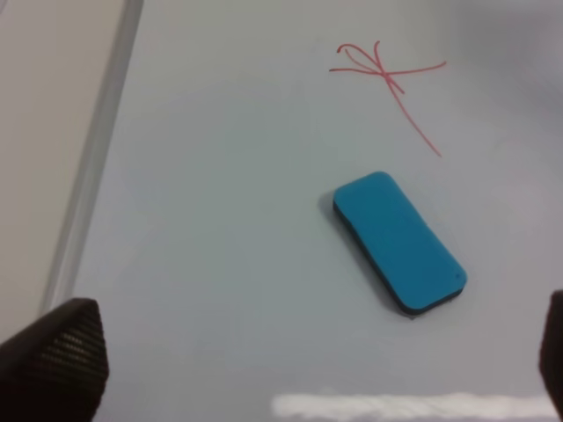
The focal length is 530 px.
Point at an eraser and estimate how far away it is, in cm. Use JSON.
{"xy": [400, 240], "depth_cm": 37.0}
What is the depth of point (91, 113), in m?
0.45
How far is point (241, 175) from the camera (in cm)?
41.8
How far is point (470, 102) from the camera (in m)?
0.43
